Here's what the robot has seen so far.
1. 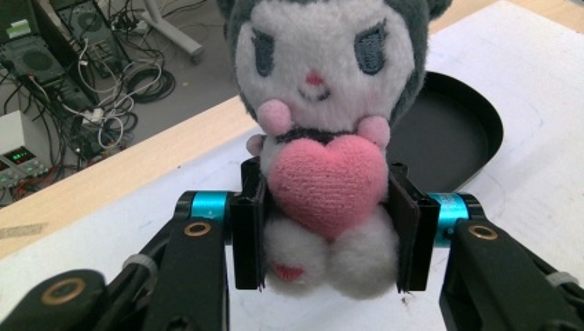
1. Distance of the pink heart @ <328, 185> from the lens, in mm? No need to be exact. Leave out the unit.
58
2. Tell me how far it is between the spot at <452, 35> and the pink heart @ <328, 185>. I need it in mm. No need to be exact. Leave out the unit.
509
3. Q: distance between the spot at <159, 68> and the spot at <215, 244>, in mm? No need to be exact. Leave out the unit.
1572
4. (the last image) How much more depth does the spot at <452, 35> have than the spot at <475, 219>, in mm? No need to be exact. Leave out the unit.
382
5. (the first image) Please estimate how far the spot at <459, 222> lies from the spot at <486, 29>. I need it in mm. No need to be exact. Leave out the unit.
520
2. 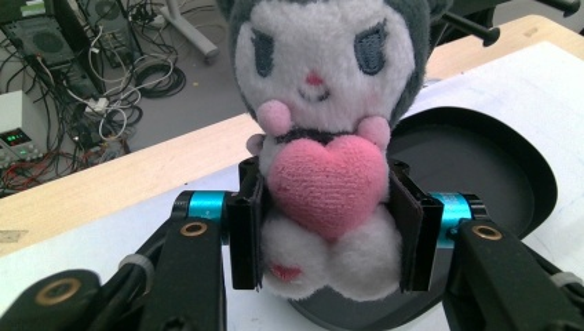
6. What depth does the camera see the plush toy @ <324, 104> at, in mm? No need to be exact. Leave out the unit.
64
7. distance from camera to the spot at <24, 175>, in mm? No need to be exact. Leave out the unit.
1081
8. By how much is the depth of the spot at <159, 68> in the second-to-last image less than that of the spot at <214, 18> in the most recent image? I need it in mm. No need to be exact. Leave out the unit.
250
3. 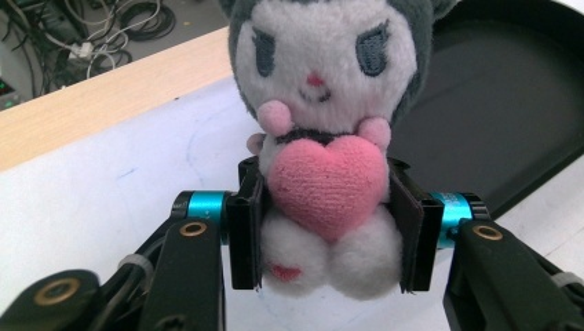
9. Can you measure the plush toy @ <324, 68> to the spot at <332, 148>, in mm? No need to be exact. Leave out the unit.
16
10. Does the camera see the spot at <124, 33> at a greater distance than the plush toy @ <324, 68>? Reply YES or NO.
YES.
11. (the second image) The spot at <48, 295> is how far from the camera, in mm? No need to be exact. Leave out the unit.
53
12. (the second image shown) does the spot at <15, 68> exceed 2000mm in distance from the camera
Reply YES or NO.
NO.
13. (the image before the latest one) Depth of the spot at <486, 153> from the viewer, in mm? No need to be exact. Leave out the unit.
338
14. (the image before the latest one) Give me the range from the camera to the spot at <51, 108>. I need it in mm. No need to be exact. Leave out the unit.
1254
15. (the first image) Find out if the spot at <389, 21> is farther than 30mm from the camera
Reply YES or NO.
YES.
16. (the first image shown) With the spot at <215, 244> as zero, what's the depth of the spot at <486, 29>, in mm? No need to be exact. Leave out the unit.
396
